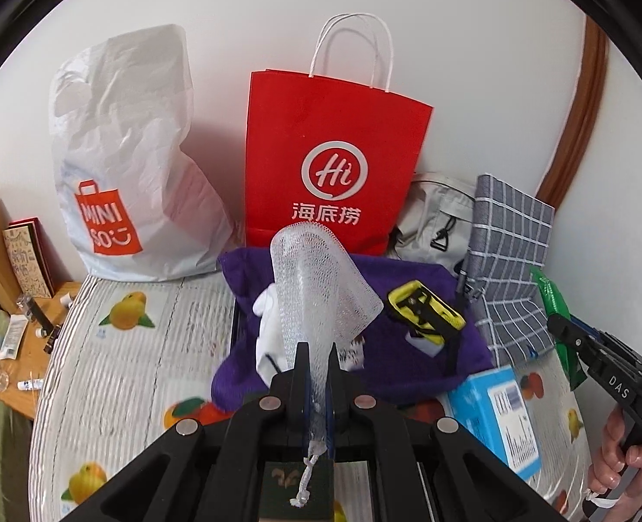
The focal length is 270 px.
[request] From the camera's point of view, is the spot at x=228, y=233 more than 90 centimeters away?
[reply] nope
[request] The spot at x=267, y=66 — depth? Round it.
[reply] 31 centimeters
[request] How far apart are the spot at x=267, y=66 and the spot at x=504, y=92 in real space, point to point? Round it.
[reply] 45 centimeters
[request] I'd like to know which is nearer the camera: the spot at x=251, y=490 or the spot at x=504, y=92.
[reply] the spot at x=251, y=490
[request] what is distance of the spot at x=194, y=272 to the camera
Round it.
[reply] 34 centimeters
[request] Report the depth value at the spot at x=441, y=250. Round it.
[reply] 42 centimeters
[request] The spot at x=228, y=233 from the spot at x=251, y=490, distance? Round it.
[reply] 37 centimeters
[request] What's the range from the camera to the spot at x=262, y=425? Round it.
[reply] 6 centimeters
